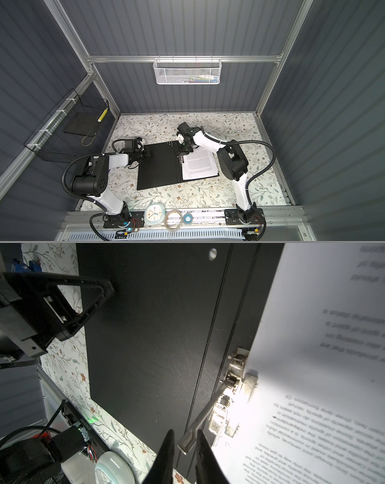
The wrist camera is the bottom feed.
Measured only along the gripper's pointing direction, how far away from the fingertips is the sheets seen at (x=312, y=347)? Round it. Spell it out. Three centimetres.
My fingers vs the sheets seen at (x=312, y=347): how far apart, left to right? Round it. Spell it out. Nine centimetres right.
Up or down relative to the camera picture to get the arm pointing at the sheets seen at (x=312, y=347)? Up.
